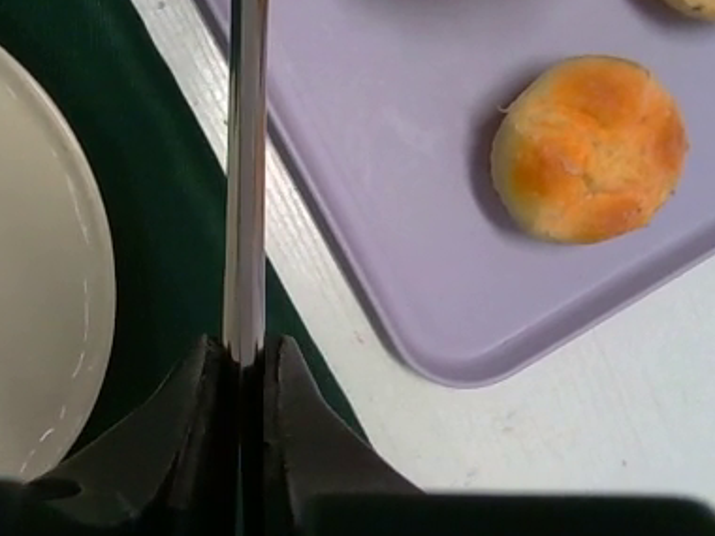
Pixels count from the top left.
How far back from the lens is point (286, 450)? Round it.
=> 9 centimetres
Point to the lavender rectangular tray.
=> (467, 262)
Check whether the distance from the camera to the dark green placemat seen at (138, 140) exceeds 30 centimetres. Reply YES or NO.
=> NO
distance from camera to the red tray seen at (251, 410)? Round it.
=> I don't see any red tray in this image.
